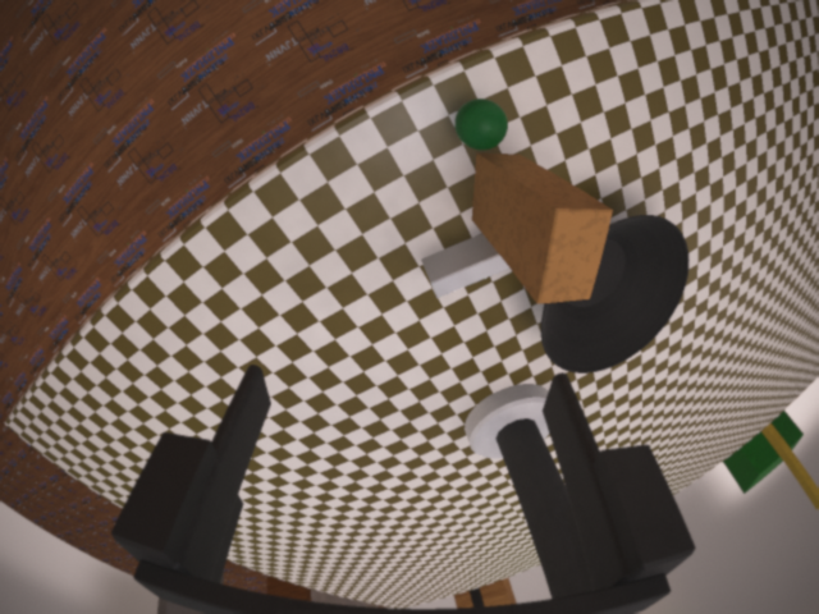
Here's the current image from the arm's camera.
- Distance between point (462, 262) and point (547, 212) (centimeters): 8.5
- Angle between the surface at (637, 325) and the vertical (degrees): 39
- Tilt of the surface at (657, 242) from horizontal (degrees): 49
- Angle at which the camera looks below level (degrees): 54
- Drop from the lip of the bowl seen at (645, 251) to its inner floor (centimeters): 3.8
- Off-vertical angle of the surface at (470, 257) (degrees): 1
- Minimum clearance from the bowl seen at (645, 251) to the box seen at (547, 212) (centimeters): 2.1
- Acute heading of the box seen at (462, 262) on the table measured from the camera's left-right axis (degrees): 21
